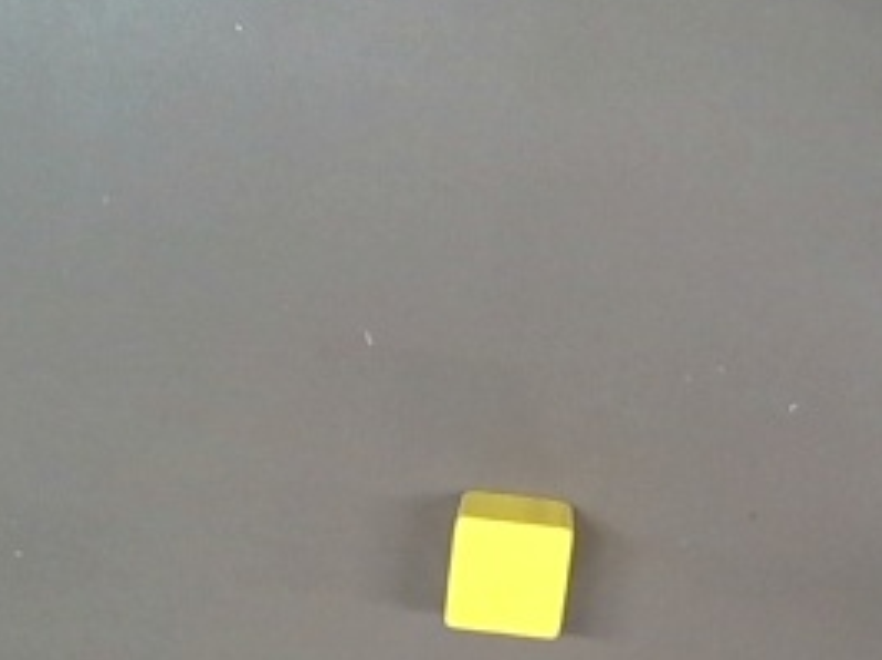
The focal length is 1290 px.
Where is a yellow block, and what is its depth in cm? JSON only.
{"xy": [512, 542], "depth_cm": 53.5}
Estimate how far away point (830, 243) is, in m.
0.560
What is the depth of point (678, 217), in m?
0.560
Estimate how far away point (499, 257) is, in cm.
56.5
